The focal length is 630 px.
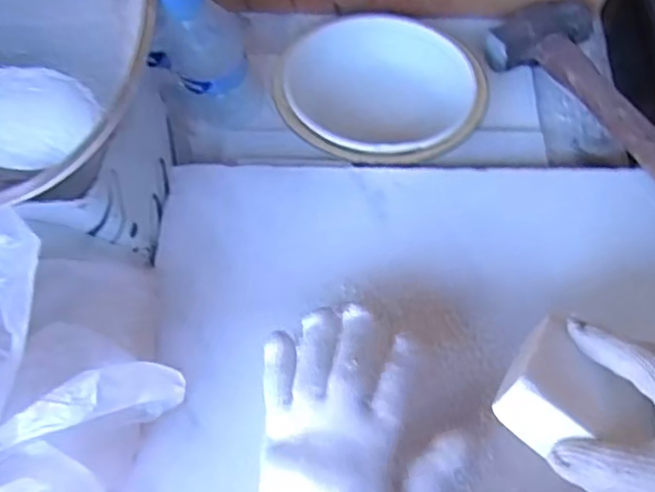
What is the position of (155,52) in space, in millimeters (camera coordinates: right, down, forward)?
(-150, -170, 561)

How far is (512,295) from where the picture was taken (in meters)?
0.51

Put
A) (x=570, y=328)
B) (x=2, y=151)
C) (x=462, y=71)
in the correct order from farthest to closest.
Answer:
(x=462, y=71)
(x=2, y=151)
(x=570, y=328)

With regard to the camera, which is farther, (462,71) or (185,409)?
(462,71)

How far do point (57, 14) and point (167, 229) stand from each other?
0.18m

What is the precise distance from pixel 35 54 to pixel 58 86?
4.0 cm

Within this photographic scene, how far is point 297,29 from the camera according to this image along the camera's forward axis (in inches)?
27.28

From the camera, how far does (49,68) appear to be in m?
0.49

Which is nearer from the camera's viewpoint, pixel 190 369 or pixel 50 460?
pixel 50 460

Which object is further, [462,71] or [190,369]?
[462,71]

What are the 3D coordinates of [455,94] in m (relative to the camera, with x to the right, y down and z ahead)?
(0.119, -0.141, 0.577)

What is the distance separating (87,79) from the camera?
0.48 m

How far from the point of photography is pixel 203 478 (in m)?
0.47

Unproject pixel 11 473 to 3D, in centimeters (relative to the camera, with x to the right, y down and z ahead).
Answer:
(-17.6, 12.7, 37.5)

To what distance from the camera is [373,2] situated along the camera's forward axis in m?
0.65

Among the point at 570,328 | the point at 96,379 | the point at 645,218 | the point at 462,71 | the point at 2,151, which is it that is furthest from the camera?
the point at 462,71

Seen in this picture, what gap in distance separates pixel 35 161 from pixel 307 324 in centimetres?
21.8

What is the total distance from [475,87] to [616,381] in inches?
11.89

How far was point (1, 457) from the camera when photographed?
379 mm

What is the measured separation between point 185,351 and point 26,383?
0.421ft

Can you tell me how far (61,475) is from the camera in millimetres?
378

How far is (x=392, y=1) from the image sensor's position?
2.123ft

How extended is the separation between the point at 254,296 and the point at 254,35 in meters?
0.32
